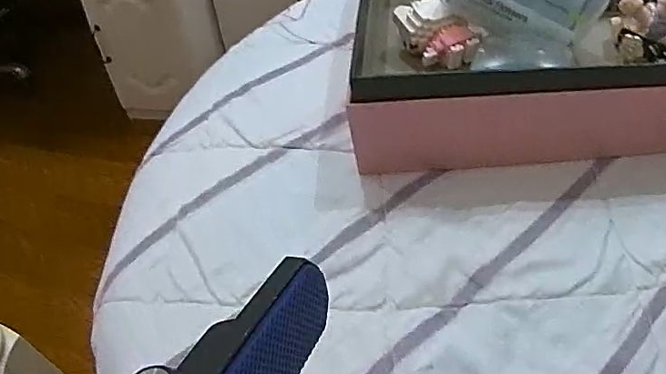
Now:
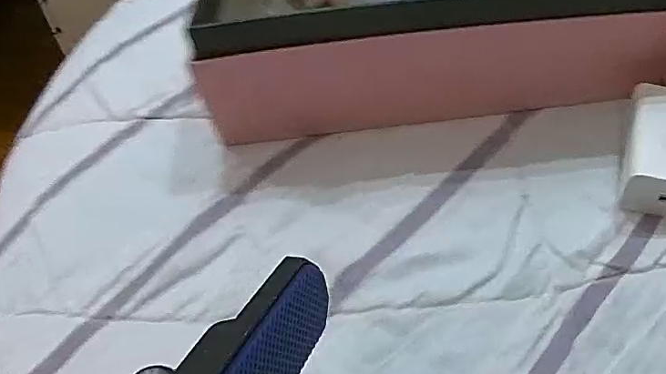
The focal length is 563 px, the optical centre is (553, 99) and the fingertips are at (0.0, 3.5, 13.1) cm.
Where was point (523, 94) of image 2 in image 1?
[605, 144]
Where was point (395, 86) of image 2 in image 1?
[511, 134]
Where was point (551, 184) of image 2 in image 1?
[630, 213]
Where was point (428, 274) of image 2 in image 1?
[541, 275]
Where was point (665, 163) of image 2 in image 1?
out of view
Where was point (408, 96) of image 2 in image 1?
[519, 141]
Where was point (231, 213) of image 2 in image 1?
[376, 227]
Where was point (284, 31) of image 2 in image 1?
[421, 86]
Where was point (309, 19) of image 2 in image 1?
[440, 79]
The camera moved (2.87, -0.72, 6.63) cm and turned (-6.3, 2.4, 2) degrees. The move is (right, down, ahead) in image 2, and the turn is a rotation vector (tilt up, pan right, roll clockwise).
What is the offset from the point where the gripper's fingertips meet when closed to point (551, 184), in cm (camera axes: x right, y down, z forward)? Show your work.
Same point in image 1: (630, 213)
Lens distortion: small
Corrected for the turn = (630, 213) rotated by (6.3, -2.4, -2) degrees = (608, 147)
Disparity in x = 608 − 551 = 57 px
Pixels from centre = 608 − 553 = 55 px
Depth = (focal length × move right − pixels from centre × move ahead) / disparity = (563 × 2.87 − 55 × 6.63) / 57 = (1615.81 − 364.65) / 57 = 1251.16 / 57 = 22.0 cm
Right of the camera = (x − centre x) × depth / focal length = (551 − 553) × 22.0 / 563 = -0.1 cm
Down from the camera = (y − centre y) × depth / focal length = (184 − 99) × 22.0 / 563 = 3.3 cm
Offset = (right, down, depth) − fingertips = (-0.1, 3.3, 22.0) − (0.0, 3.5, 13.1) = (-0.1, -0.2, 8.9) cm
Between the fingers? no
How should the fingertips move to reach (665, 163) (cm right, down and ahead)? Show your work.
Same point in image 1: out of view, so can't triangulate
Estimated depth ≈ 20.1 cm
Right of the camera = (x − centre x) × depth / focal length = (665 − 553) × 20.1 / 563 = 4.0 cm
Down from the camera = (y − centre y) × depth / focal length = (163 − 99) × 20.1 / 563 = 2.3 cm
Offset = (right, down, depth) − fingertips = (4.0, 2.3, 20.1) − (0.0, 3.5, 13.1) = (4.0, -1.2, 7.0) cm
Between the fingers? no
